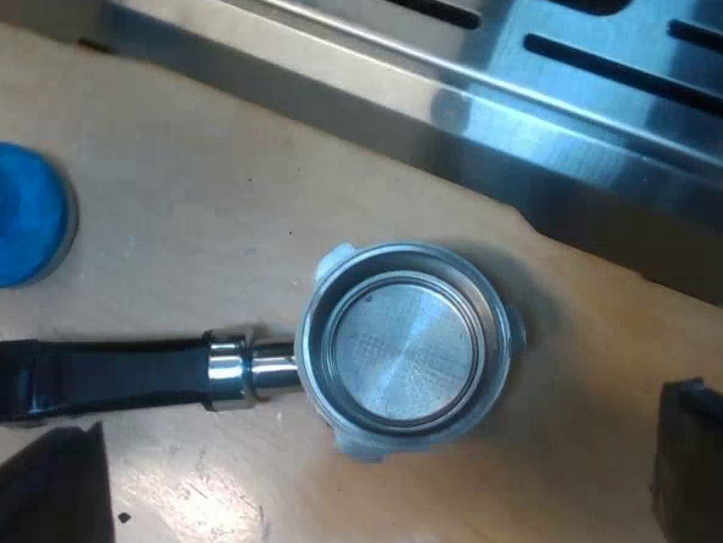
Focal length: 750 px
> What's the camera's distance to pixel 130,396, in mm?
231 mm
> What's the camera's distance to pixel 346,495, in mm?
239 mm
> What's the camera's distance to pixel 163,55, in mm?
238 mm
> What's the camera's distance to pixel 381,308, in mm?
225 mm
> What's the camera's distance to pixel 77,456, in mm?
97 mm
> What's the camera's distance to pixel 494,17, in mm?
198 mm
